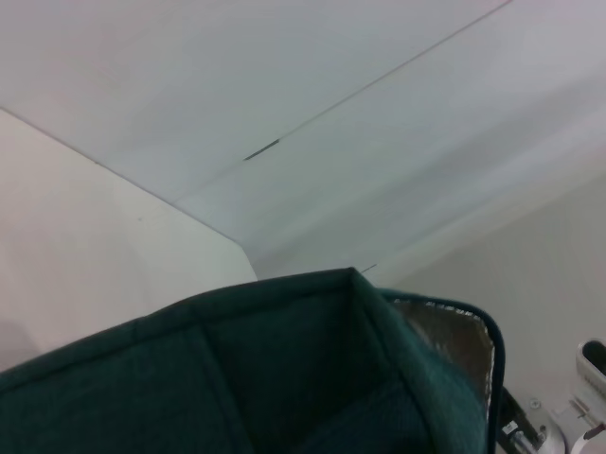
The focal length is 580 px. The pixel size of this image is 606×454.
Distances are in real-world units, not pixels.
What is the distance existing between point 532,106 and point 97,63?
2.233 ft

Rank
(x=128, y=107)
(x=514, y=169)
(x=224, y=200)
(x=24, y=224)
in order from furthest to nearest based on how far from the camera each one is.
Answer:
(x=514, y=169), (x=224, y=200), (x=128, y=107), (x=24, y=224)

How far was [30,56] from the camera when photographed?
0.394 metres

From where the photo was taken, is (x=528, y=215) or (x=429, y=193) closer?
(x=429, y=193)

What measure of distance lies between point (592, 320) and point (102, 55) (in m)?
1.481

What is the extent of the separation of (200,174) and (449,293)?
1.142m

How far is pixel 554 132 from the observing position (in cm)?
104.8

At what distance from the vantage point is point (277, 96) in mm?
557

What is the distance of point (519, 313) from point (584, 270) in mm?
205

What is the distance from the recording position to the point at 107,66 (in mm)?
431

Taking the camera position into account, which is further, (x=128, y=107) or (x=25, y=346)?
(x=128, y=107)

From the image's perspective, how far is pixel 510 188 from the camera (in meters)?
1.257

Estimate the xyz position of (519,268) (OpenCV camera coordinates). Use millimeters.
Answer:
(607, 106, 1589)

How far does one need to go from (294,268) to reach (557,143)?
55.5cm

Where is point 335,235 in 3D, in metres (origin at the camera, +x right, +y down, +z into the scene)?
(0.069, 0.012, 1.023)

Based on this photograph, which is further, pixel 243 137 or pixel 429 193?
pixel 429 193

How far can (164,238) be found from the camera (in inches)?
23.43

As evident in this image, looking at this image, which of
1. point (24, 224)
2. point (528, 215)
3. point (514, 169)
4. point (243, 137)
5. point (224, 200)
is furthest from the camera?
point (528, 215)

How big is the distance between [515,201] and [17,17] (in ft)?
4.076

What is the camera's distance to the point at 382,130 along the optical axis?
2.379ft

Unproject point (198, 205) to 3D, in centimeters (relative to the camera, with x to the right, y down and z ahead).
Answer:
(-11.8, -2.8, 69.0)

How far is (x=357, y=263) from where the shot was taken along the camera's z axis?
125.4cm

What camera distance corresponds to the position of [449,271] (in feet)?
5.324
